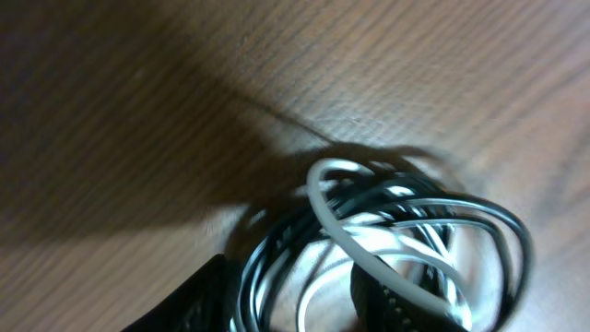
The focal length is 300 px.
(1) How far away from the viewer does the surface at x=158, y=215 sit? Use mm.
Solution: Roughly 109 millimetres.
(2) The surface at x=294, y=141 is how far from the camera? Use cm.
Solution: Roughly 11.1 centimetres.
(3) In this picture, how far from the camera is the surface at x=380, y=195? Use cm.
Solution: Roughly 11.6 centimetres.
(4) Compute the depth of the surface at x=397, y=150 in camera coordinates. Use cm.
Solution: Roughly 12.2 centimetres.
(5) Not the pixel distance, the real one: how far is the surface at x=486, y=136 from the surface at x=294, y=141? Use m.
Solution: Roughly 0.085 metres.
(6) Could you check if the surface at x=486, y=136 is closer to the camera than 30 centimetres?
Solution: Yes.
